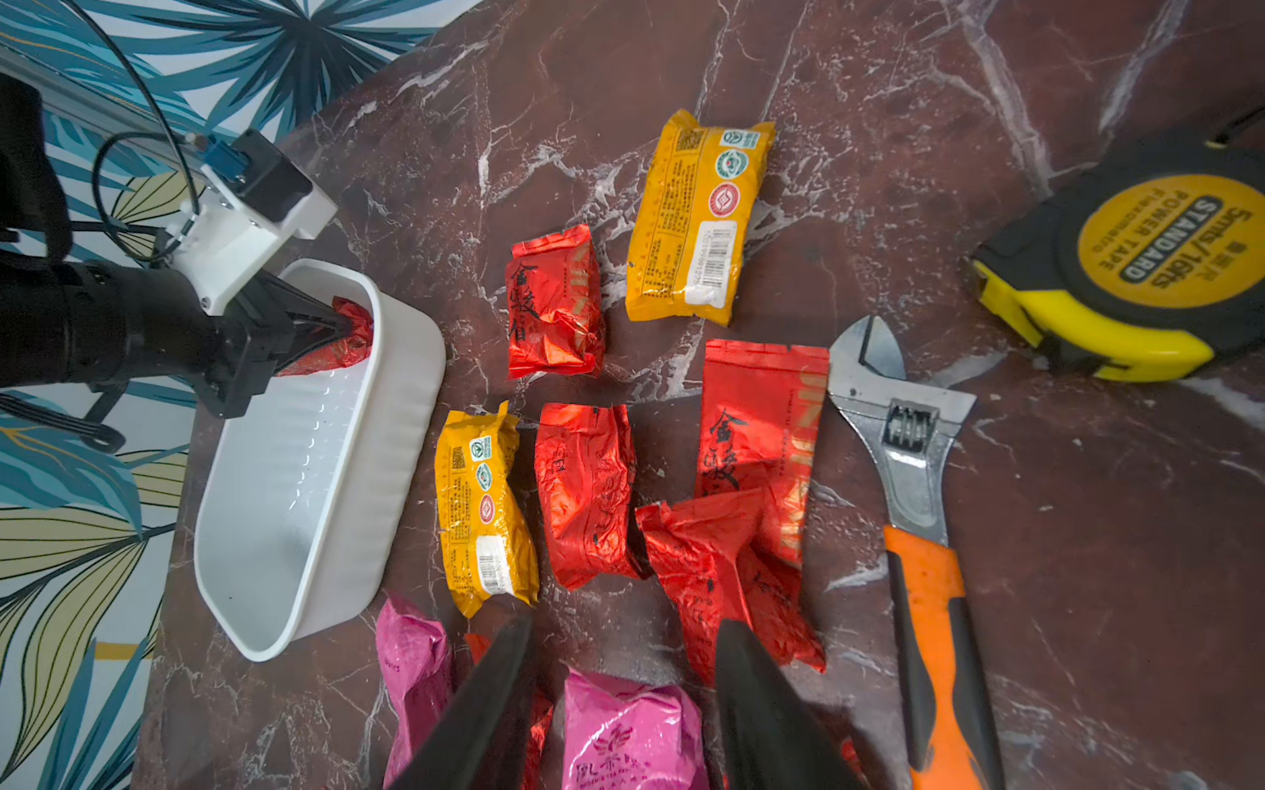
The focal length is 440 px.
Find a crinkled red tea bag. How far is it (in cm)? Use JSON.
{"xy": [350, 341], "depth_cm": 35.8}
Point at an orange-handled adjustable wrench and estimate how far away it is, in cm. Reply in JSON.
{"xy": [918, 480], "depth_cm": 17.8}
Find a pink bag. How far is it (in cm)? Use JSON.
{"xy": [630, 732], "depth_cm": 17.6}
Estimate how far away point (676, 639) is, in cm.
22.4
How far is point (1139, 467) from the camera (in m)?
0.156
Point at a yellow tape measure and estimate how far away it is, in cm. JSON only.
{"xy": [1129, 253], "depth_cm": 14.0}
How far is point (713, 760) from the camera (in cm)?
20.6
